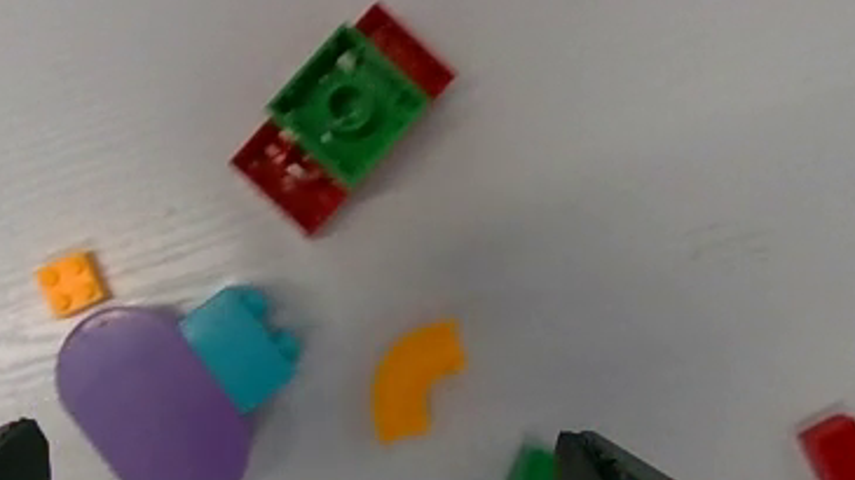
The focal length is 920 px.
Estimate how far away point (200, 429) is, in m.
0.26
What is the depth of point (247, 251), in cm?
28.5
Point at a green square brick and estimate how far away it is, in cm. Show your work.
Pixel: (350, 104)
Edges: (305, 151), (390, 61)
Size in pixels = sqrt((390 - 305)**2 + (151 - 61)**2) = 124 px
Physical size ~ 3.3 cm
Distance from the camera = focal length * physical size / size in pixels = 920 * 3.3 / 124 = 24.5 cm
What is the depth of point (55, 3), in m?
0.28
